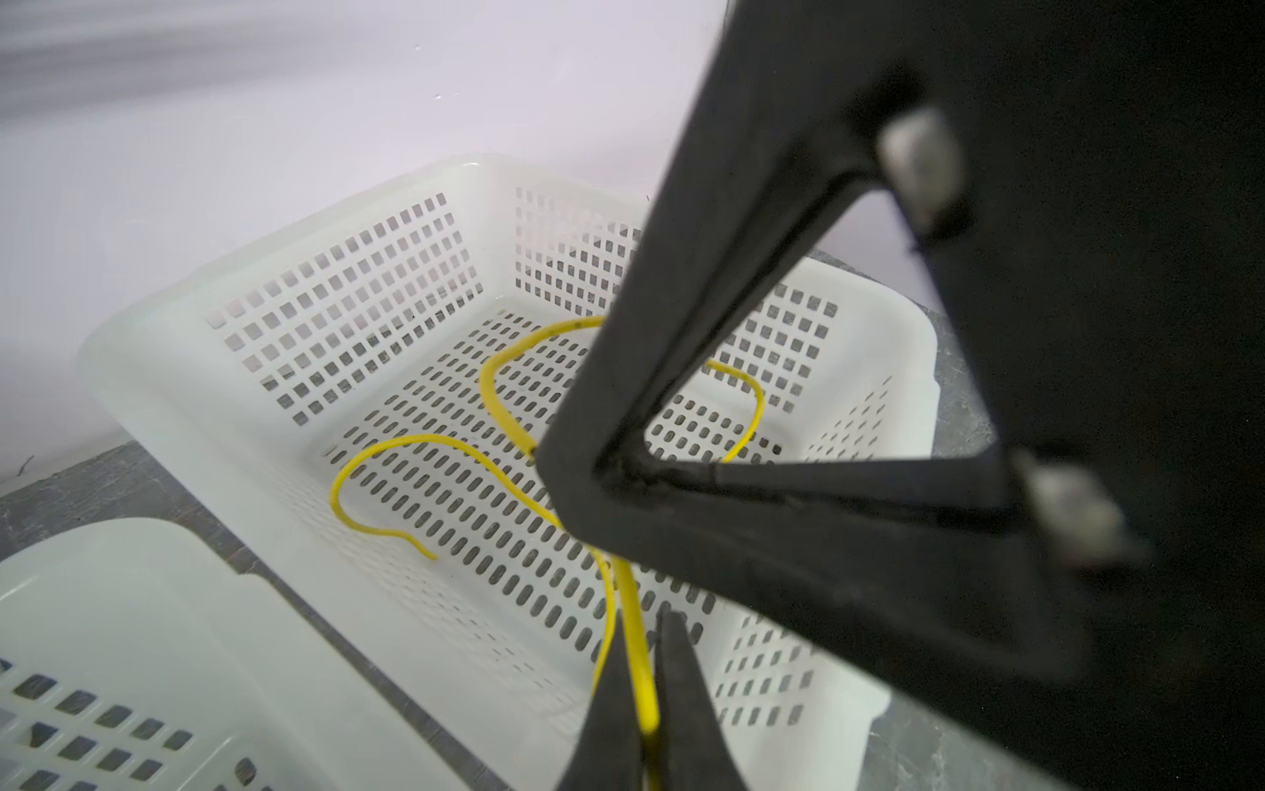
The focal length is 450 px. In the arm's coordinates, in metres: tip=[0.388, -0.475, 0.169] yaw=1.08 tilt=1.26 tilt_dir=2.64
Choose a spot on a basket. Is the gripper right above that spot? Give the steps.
Basket: pixel (318, 347)
Going straight down, the gripper lands at: (631, 702)
Gap right in the image ≈ -0.200 m
Gap up in the image ≈ 0.190 m
Image right, in the arm's axes = (cos(yaw), sin(yaw)) = (cos(1.08), sin(1.08)) = (0.471, 0.882)
Image up, in the arm's axes = (-sin(yaw), cos(yaw)) = (-0.882, 0.471)
Move = gap right · image right + gap up · image up = -0.200 · (0.471, 0.882) + 0.190 · (-0.882, 0.471) = (-0.262, -0.087) m
Target = tip + move = (0.388, -0.475) + (-0.262, -0.087) = (0.126, -0.562) m
Distance to move = √((-0.262)² + (-0.087)²) = 0.276 m
Lined up (within 0.02 m)? 0.276 ≥ 0.02, so no
